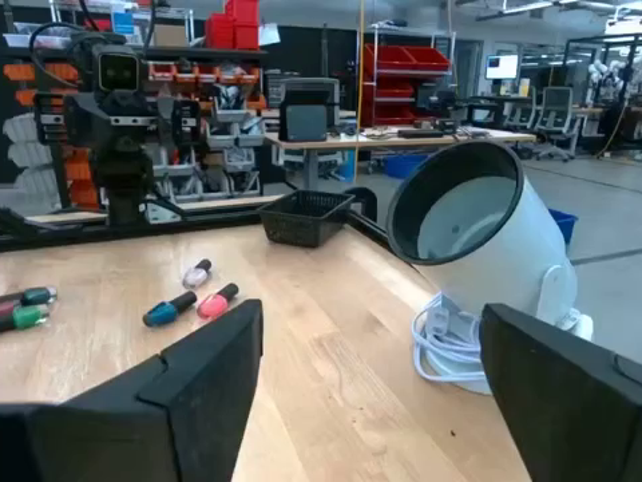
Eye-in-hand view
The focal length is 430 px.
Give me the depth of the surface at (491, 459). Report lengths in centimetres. It's 28.9 centimetres away.
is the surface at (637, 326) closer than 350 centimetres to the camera Yes.
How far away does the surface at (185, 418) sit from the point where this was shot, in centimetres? Its depth is about 6.3 centimetres.
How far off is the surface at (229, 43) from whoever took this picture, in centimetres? The surface at (229, 43) sits about 219.8 centimetres away.
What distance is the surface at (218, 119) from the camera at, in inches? About 88.6 inches.
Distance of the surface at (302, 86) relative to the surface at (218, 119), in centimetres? approx 54.0 centimetres
